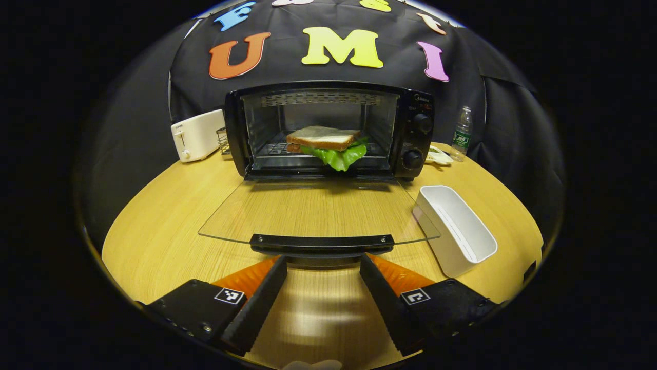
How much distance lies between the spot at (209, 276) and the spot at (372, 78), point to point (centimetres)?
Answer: 74.3 centimeters
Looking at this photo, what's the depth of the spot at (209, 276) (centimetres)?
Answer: 12.2 centimeters
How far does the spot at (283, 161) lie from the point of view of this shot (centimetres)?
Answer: 26.7 centimeters
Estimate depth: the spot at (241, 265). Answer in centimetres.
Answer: 14.5 centimeters
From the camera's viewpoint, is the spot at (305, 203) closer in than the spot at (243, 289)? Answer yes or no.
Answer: No
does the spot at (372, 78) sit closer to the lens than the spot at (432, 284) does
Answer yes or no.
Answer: No
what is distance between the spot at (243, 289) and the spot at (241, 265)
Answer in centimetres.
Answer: 8.3 centimeters
